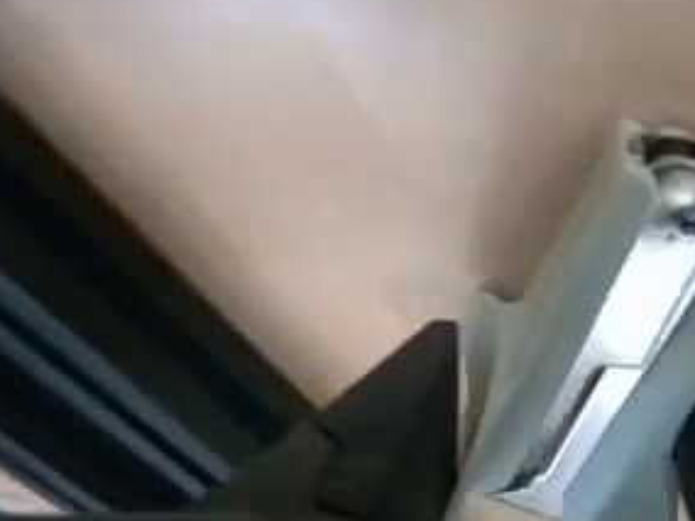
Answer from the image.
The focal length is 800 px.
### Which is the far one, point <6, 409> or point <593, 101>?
point <6, 409>

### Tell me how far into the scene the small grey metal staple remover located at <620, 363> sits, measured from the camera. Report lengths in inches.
3.2 inches

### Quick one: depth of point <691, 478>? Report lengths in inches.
3.5 inches

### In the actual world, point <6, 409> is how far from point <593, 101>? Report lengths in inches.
4.7 inches

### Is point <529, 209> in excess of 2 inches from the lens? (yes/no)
yes

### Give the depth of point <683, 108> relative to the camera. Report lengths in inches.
2.9 inches

